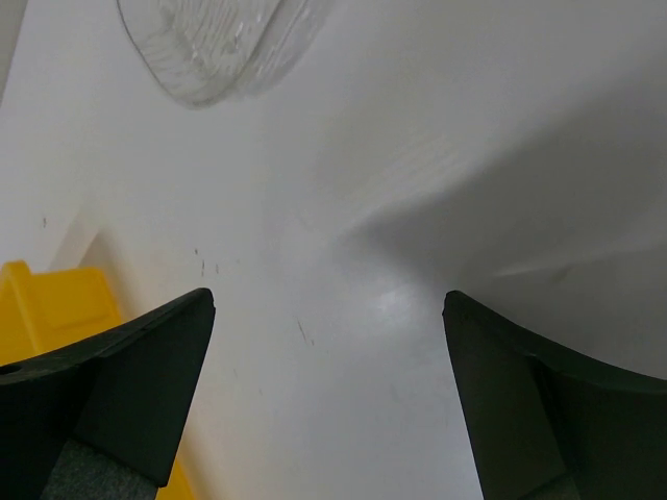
| 3D distance between the surface at (83, 119) and the surface at (25, 366) (cm) | 30.7 |
| direct distance the surface at (67, 365)–the surface at (594, 71) (cm) | 15.0 |
| sensor-to-surface at (83, 119) distance (cm) | 32.0 |
| distance camera to the surface at (582, 195) (cm) | 12.3 |
| the surface at (67, 365) compared to the surface at (339, 484), nearer | surface at (67, 365) |
| the surface at (270, 345) vs the surface at (25, 366) closest | surface at (25, 366) |
| the surface at (594, 71) camera range (cm) | 11.6 |
